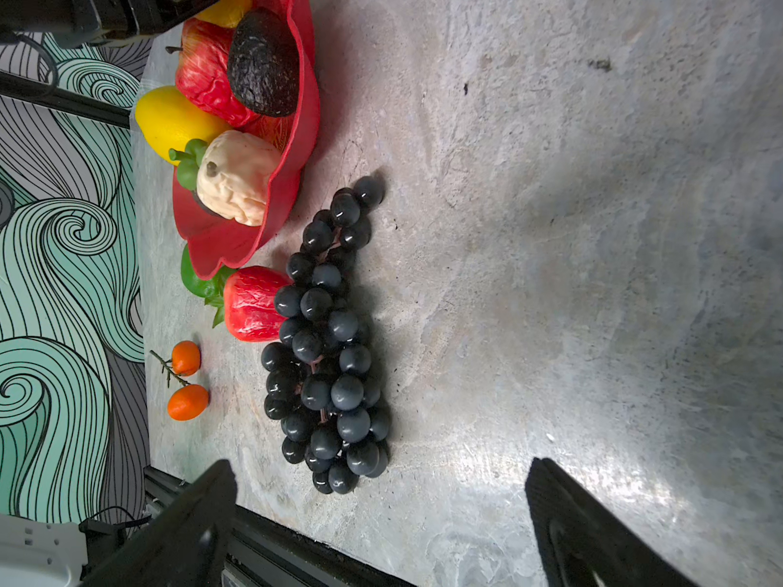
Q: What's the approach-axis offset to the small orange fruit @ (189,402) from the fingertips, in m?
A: Approx. 0.234 meters.
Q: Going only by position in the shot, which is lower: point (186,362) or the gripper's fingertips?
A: The gripper's fingertips.
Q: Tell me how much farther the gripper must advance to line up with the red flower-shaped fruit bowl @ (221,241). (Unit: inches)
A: Approx. 9.3 inches.
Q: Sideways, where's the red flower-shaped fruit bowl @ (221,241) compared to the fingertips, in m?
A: 0.146 meters left.
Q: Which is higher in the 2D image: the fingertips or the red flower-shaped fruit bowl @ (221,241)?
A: The red flower-shaped fruit bowl @ (221,241).
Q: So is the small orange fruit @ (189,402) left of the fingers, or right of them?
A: Left.
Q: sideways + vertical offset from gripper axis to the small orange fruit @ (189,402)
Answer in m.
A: 0.225 meters left; 0.202 meters down.
